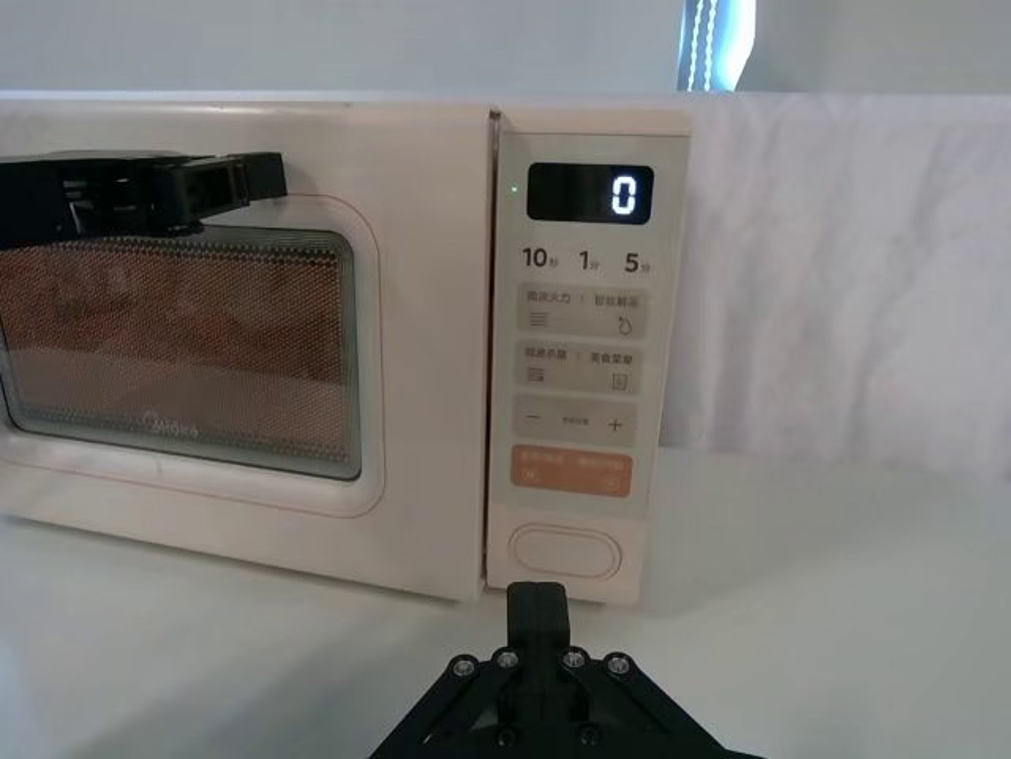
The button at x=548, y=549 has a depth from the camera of 32.1 cm.
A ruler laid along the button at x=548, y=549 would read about 5.6 cm.
